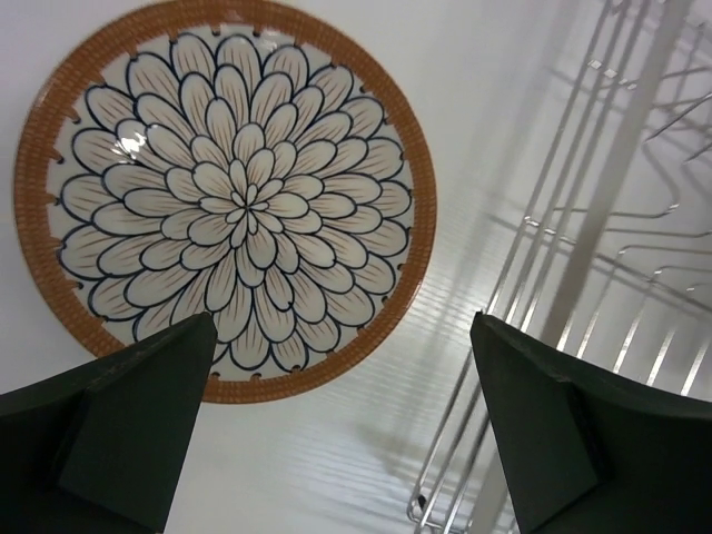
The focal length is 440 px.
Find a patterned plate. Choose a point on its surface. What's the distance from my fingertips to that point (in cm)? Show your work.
Where the fingertips would meet: pixel (340, 321), depth ≈ 14.9 cm
Patterned plate: pixel (224, 160), depth ≈ 24.1 cm
Forward = object depth − fingertip depth = 24.1 − 14.9 = 9.2 cm
Right of the fingertips ≈ -6.9 cm
Down from the fingertips ≈ -7.8 cm
Total distance = √(forward² + right² + down²) = √(9.2² + (-6.9)² + (-7.8)²) = 13.9 cm
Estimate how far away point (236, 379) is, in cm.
23.0
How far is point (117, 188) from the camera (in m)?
0.228
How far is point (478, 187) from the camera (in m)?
0.283
